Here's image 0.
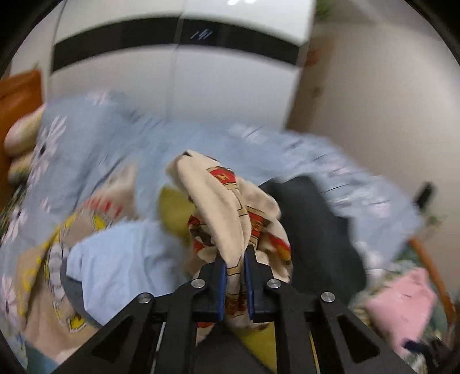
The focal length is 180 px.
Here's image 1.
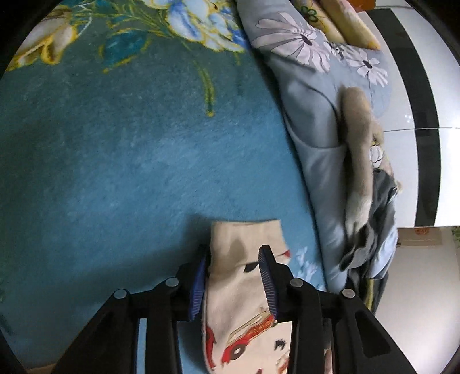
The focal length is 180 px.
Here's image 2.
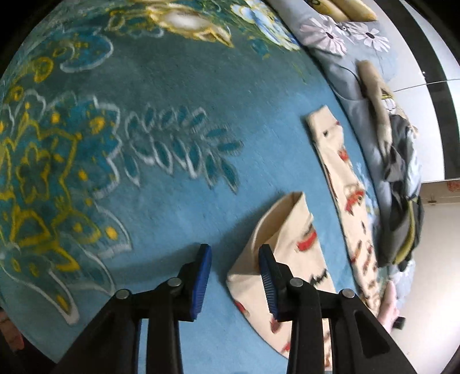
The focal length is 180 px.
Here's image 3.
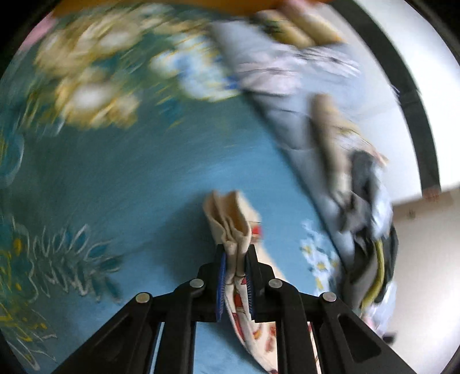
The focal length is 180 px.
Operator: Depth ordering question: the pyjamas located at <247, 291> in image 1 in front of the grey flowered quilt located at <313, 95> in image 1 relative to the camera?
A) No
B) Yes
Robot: B)
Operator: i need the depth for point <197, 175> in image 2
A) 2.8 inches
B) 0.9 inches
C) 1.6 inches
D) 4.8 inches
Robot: D)
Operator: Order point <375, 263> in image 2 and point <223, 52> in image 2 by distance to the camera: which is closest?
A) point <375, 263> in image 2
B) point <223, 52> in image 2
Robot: B)
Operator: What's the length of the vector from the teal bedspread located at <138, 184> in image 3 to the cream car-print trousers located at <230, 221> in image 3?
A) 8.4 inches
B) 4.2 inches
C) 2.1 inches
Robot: B)
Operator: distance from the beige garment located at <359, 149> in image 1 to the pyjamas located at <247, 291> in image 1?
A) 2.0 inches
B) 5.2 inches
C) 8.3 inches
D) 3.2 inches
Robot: C)
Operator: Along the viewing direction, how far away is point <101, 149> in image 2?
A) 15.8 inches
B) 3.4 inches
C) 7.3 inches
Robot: B)
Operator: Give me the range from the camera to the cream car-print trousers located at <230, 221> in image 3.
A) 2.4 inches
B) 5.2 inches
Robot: B)
